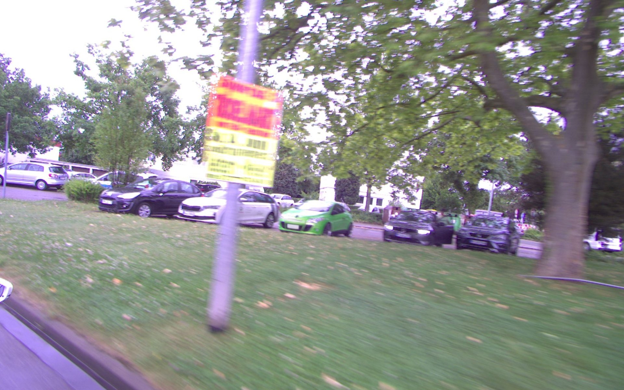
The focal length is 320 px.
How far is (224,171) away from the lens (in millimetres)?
2803

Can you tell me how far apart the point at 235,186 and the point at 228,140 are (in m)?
0.39

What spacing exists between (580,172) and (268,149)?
6.02 metres

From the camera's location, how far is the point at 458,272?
5.65 meters

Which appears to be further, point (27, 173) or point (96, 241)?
point (27, 173)

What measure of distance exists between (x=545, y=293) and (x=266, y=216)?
979 cm

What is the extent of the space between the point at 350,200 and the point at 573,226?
1468 inches

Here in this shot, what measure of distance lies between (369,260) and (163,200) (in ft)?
28.8

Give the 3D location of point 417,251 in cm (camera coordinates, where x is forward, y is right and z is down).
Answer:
(817, 266, 116)

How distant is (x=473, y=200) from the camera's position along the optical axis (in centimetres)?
2855

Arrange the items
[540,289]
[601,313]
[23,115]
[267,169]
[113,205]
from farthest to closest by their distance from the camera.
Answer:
[23,115] → [113,205] → [540,289] → [601,313] → [267,169]

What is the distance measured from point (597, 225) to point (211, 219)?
528 inches

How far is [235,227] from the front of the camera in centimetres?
285

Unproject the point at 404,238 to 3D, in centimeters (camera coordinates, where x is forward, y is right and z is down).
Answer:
(1134, 321, 118)

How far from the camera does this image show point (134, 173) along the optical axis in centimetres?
1375

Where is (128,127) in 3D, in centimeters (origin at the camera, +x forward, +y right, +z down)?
(1409, -811, -322)

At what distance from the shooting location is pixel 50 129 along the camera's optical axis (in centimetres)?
2260

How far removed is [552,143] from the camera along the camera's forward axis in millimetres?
5978

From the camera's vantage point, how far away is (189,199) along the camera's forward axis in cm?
1130

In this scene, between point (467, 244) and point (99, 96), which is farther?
point (99, 96)

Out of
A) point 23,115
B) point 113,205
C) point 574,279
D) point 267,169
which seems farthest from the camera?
point 23,115

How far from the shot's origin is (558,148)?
5.96 m

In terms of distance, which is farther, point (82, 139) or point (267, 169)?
point (82, 139)
